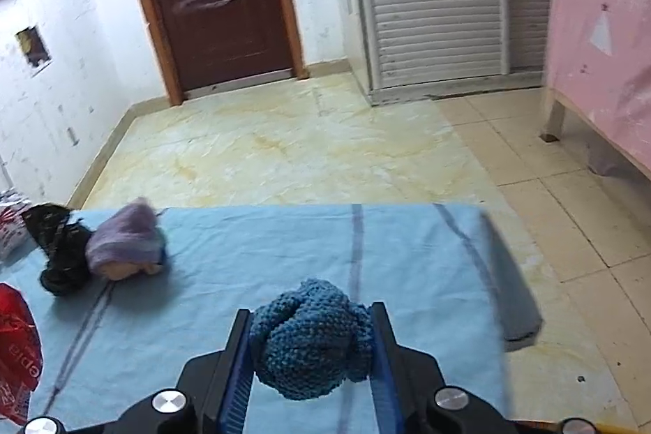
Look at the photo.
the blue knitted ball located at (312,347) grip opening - 3.1 cm
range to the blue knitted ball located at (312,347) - 9.9 cm
